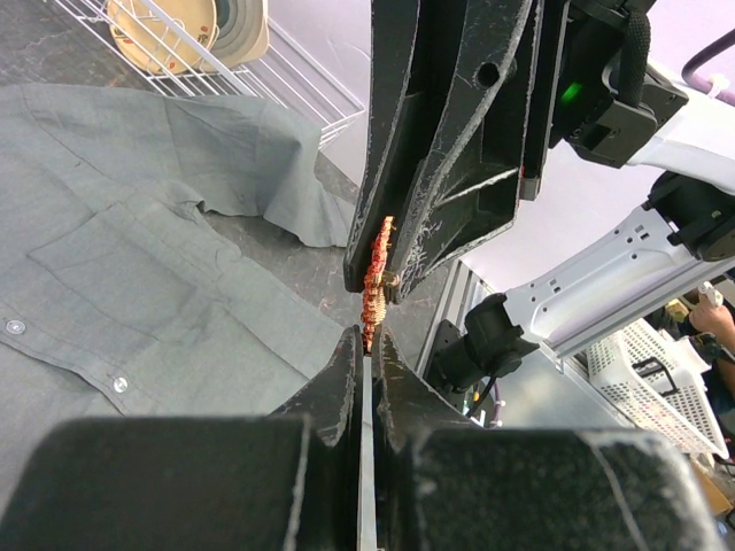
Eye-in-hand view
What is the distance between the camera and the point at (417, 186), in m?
about 0.151 m
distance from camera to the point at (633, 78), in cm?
about 24.3 cm
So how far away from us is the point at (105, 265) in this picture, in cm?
about 42.0 cm
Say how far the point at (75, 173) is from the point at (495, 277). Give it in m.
about 0.717 m
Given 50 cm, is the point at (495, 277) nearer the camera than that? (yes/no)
no
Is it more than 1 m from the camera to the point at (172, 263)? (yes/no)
no
